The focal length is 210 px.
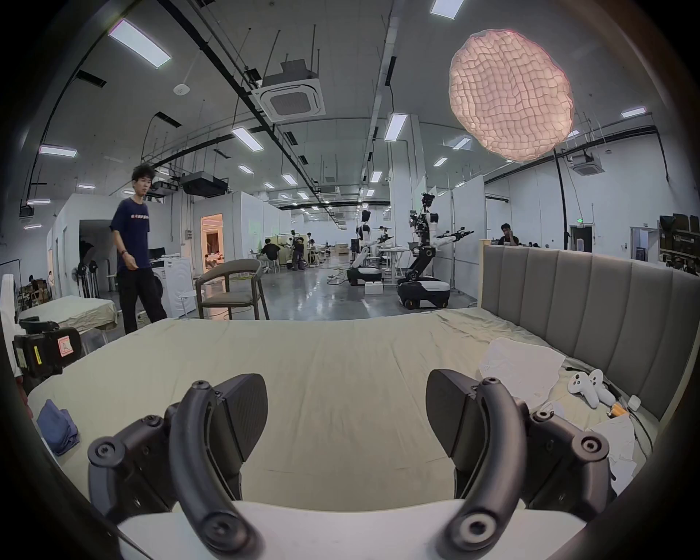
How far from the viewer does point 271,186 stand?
24.783ft

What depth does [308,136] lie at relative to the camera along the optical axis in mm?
6050

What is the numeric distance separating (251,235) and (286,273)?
90.70 inches

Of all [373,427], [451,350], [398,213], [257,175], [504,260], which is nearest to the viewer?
[373,427]

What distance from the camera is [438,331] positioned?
0.798 m

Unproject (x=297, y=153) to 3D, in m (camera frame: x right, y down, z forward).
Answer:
(-2.087, -4.986, 6.999)

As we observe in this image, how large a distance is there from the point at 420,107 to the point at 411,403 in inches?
277.45

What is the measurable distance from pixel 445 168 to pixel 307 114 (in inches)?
278.09

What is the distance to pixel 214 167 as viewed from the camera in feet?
18.447

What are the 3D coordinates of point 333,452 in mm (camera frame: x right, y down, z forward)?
(-32, 319, 296)

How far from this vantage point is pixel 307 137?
240.41 inches

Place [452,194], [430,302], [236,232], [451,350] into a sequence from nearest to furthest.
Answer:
[451,350] < [430,302] < [452,194] < [236,232]

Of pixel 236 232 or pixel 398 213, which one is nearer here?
pixel 398 213

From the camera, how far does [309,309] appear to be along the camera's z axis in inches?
113.80

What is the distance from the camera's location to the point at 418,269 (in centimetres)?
266.3

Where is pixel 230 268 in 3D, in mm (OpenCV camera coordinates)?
(-1217, -123, 1881)

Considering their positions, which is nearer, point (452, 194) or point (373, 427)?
point (373, 427)

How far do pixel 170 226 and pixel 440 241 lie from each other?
8.655 m

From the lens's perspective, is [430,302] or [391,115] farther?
[391,115]

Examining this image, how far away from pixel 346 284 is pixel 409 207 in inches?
127.53

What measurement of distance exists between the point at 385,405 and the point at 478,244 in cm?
277.0

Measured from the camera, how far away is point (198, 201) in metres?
6.323

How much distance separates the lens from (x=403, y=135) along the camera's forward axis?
535.1 centimetres
